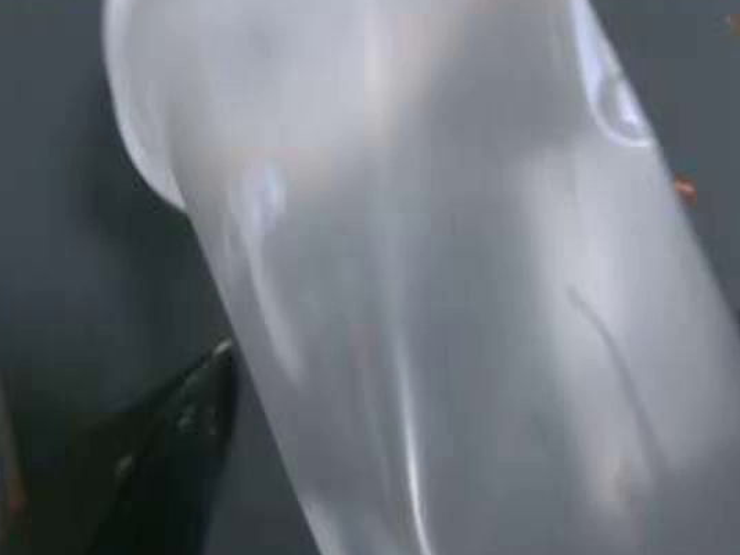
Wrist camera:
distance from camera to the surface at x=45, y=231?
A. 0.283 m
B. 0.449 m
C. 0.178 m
C
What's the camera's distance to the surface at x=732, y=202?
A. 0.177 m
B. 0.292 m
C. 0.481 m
A
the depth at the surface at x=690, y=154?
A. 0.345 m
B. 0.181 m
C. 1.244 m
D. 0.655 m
B
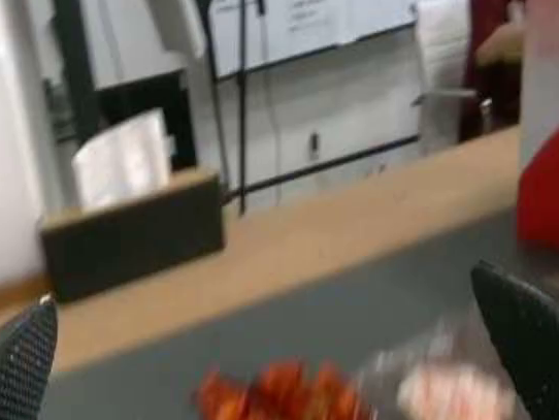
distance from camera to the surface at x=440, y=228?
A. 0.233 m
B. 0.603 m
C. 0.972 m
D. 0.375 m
B
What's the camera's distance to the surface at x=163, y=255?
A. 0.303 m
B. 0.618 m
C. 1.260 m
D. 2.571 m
B
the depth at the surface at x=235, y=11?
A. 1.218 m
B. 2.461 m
B
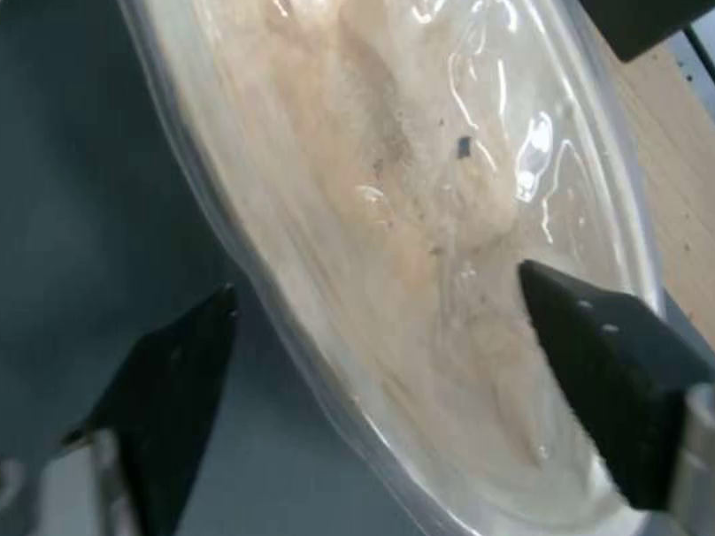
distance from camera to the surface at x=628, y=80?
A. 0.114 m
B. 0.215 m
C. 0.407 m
C
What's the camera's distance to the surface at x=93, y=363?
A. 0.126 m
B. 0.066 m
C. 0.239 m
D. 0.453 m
A
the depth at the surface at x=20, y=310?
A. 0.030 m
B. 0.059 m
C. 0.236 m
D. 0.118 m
D
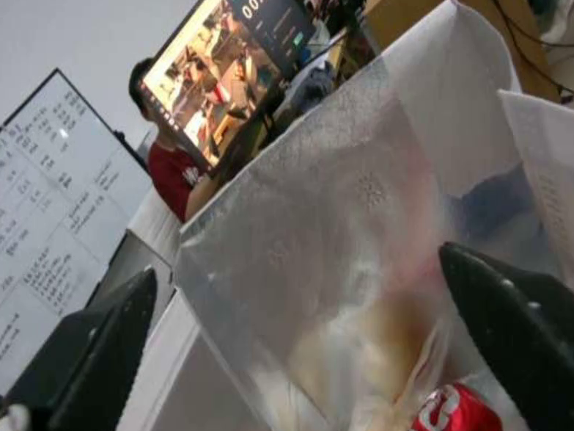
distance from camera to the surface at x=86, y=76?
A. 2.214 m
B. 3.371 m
A
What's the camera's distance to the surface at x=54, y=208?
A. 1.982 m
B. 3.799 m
A
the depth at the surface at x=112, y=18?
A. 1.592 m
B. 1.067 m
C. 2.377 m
C
